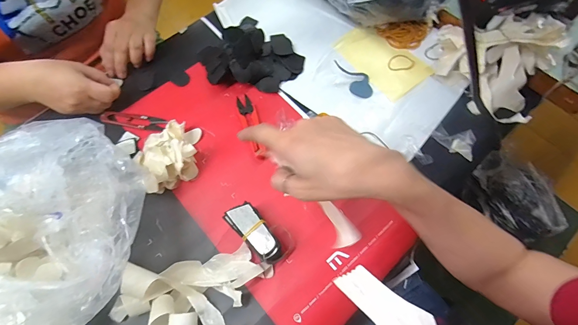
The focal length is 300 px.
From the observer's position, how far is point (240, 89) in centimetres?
49.5

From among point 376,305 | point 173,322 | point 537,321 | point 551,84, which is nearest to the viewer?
point 376,305

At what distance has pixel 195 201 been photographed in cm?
42.0

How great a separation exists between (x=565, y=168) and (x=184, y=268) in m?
1.60

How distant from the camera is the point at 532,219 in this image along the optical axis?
3.311ft

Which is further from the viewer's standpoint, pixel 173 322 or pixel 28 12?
pixel 28 12

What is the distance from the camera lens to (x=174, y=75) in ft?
1.65

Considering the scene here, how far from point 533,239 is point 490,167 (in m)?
0.28

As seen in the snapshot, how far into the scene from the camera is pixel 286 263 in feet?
1.28

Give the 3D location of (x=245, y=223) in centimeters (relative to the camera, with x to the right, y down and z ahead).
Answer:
(-5.5, 7.6, 37.5)

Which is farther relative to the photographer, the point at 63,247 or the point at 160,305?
the point at 160,305

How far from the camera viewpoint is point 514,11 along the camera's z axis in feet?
1.66

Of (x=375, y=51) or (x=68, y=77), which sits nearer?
(x=68, y=77)

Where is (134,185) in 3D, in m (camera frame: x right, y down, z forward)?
(-0.177, 0.027, 0.343)

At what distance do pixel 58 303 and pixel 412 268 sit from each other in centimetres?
47.3

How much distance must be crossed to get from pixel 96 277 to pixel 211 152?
0.763 feet

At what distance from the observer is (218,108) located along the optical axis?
0.48 meters

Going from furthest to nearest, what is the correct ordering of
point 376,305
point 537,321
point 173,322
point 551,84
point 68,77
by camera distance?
point 551,84
point 68,77
point 173,322
point 537,321
point 376,305

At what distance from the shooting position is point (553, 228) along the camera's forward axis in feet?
3.17

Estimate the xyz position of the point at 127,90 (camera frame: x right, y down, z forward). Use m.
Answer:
(-0.266, -0.119, 0.494)

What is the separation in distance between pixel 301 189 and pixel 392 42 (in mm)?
412

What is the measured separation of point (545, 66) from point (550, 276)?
14.81 inches

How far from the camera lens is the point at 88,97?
0.43 m
